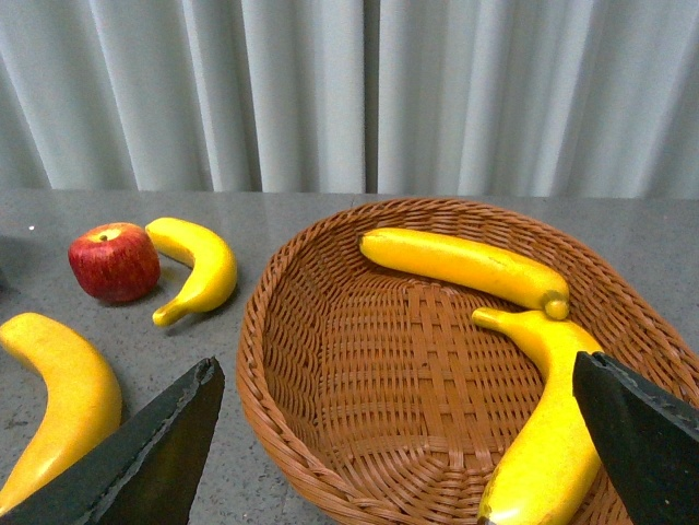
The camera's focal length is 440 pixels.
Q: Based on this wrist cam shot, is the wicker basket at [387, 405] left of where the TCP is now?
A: no
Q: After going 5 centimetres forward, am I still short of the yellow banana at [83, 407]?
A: yes
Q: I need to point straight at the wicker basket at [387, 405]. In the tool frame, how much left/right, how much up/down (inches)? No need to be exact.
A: 1 inch to the right; 6 inches down
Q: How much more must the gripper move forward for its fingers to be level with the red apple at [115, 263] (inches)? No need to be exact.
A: 9 inches
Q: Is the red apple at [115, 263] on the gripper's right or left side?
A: left
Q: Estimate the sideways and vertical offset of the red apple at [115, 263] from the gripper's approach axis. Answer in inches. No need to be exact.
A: 8 inches to the left; 4 inches down
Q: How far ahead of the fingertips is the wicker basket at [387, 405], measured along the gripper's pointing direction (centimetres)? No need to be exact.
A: 12 centimetres
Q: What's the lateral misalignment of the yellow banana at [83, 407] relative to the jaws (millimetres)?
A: 159 millimetres to the left
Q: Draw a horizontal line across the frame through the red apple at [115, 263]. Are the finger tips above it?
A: no
